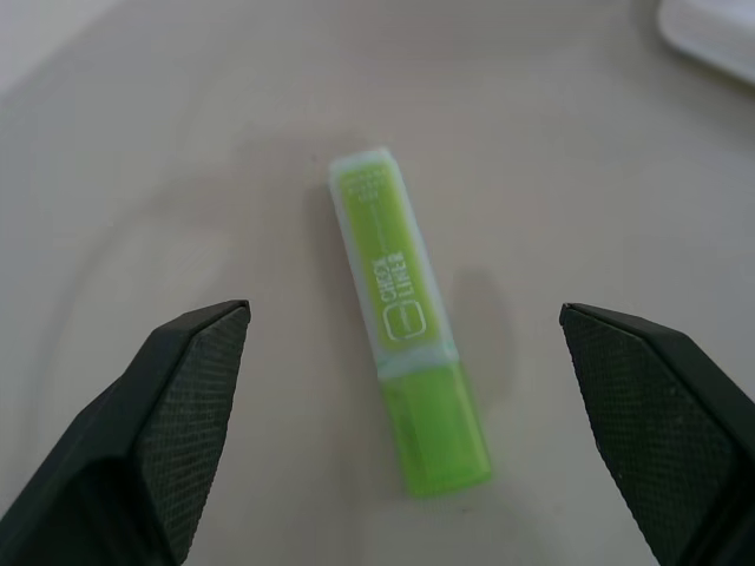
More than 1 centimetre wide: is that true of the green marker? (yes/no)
Yes.
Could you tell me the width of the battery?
The camera can't see the battery from here.
